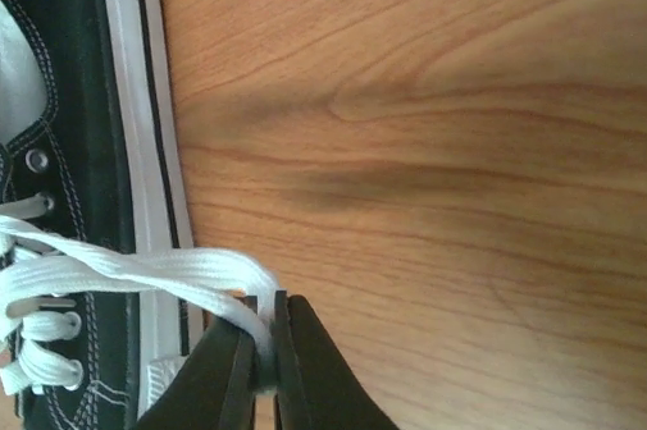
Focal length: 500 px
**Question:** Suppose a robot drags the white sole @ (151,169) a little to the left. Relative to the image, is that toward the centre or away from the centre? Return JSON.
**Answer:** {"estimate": "away from the centre"}

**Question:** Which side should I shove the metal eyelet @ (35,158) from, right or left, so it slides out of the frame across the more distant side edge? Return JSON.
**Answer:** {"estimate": "left"}

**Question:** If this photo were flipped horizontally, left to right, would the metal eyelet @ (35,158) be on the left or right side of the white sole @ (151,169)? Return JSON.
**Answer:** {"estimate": "right"}

